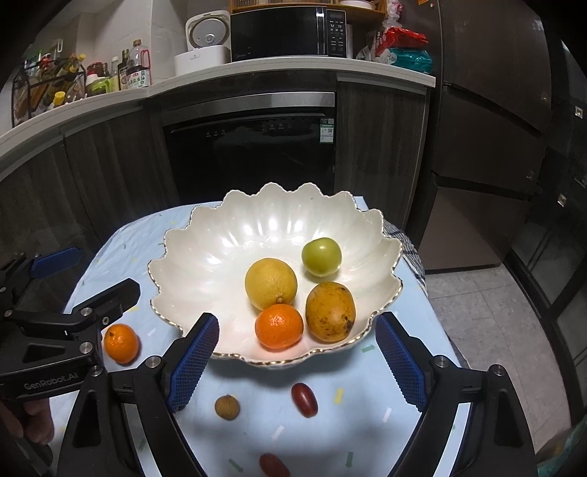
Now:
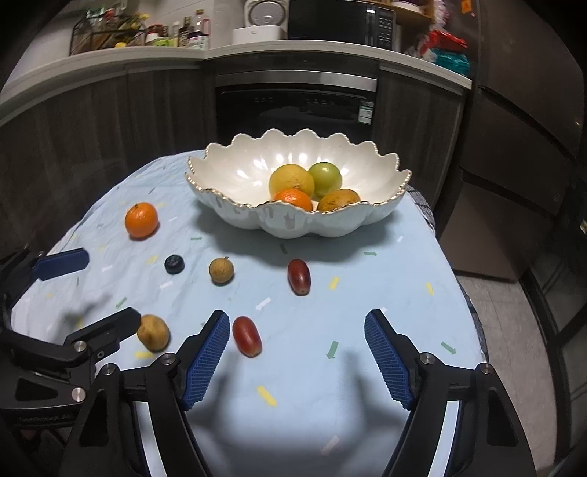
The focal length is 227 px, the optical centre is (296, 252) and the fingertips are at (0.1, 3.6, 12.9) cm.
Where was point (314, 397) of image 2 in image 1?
out of view
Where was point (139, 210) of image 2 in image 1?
[115, 336]
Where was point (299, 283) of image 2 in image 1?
[308, 410]
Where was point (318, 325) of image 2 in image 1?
[333, 442]
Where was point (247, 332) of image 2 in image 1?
[274, 466]
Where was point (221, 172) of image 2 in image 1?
[187, 265]
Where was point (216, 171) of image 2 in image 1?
[181, 267]
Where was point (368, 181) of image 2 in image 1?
[350, 243]
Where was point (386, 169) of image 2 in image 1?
[370, 229]
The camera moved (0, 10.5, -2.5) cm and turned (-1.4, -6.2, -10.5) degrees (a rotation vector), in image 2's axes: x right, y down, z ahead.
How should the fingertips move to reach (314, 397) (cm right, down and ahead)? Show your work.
Same point in image 1: out of view, so can't triangulate
Depth by eye ≈ 12.1 cm
Right of the camera ≈ 1.1 cm
Down from the camera ≈ 9.2 cm
Offset = (right, down, depth) - fingertips = (1.1, 9.2, 12.1) - (0.1, 3.6, 12.9) = (1.0, 5.6, -0.8) cm
Is that point where the fingertips would close? no
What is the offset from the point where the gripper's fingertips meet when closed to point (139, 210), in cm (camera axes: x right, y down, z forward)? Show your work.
Same point in image 1: (115, 336)
Lens distortion: too large to triangulate
Depth by eye ≈ 22.2 cm
Right of the camera ≈ -19.1 cm
Down from the camera ≈ -5.1 cm
Offset = (right, down, depth) - fingertips = (-19.1, -5.1, 22.2) - (0.1, 3.6, 12.9) = (-19.2, -8.7, 9.3) cm
Is that point where the fingertips would close? no
